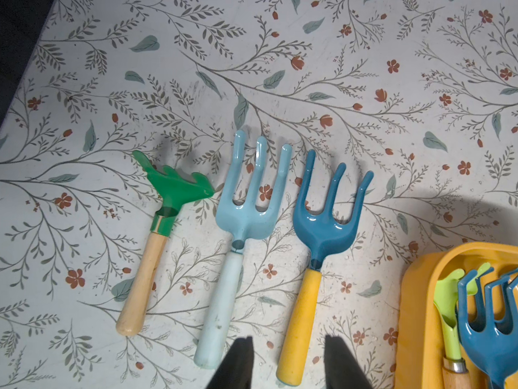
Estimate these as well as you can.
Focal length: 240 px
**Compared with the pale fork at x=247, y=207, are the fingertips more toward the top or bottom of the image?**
Bottom.

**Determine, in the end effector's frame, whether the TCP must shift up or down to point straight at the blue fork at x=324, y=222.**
Down.

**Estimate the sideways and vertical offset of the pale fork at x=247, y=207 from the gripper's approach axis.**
Left: 4.0 cm, down: 2.1 cm.

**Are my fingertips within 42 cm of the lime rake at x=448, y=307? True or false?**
True.

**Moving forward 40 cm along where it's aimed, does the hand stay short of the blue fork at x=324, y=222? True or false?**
False.

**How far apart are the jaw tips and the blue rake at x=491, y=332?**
About 26.5 cm.

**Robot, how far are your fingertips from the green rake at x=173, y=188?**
About 20.0 cm.

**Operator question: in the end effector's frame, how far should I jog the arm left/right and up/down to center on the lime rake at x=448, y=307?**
Right: 17.0 cm, down: 10.6 cm.

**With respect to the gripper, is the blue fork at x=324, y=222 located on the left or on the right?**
Right.

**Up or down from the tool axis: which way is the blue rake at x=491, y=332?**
Down.

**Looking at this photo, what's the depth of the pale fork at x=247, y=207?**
About 25.3 cm.

